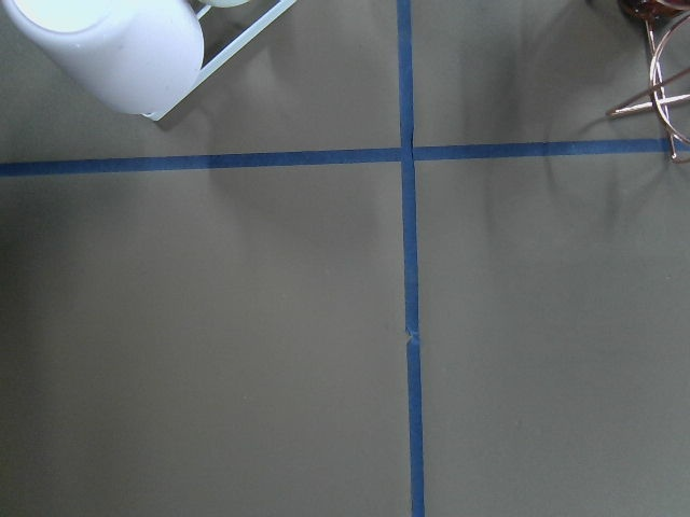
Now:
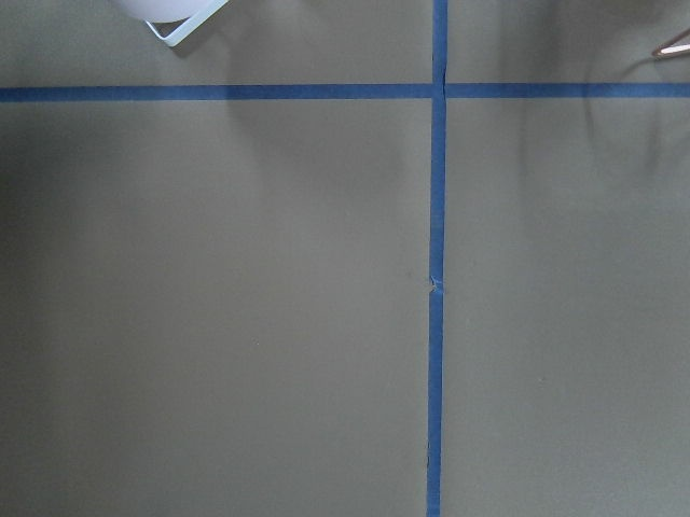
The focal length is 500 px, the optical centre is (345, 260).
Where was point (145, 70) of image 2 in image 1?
[131, 143]
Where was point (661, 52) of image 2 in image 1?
[616, 112]
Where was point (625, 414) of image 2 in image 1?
[599, 453]
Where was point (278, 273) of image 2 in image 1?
[262, 329]
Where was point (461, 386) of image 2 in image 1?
[441, 431]
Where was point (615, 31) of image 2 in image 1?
[570, 94]
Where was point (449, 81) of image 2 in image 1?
[416, 145]
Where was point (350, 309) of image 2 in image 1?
[332, 361]
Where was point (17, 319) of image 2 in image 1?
[15, 380]
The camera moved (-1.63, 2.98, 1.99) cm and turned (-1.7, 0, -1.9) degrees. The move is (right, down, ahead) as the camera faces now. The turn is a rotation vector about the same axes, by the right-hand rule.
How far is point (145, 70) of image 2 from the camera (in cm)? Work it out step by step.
Same point in image 1: (131, 143)
Lens distortion: small
With the camera's turn undone = (131, 143) rotated by (1.7, 0, 1.9) degrees = (134, 120)
Parallax in y = 120 - 70 = 50 px
Pixels from centre = 120 - 260 = -140 px
Depth = (focal length * move down - pixels from centre * move ahead) / parallax = (500 * 2.98 - (-140) * 1.99) / 50 = (1490 - (-278.6)) / 50 = 1768.6 / 50 = 35.4 cm
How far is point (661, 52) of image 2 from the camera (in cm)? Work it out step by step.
Same point in image 1: (616, 112)
Lens distortion: small
With the camera's turn undone = (616, 112) rotated by (1.7, 0, 1.9) degrees = (623, 105)
Parallax in y = 105 - 52 = 53 px
Pixels from centre = 105 - 260 = -155 px
Depth = (focal length * move down - pixels from centre * move ahead) / parallax = (500 * 2.98 - (-155) * 1.99) / 53 = (1490 - (-308.45)) / 53 = 1798.45 / 53 = 33.9 cm
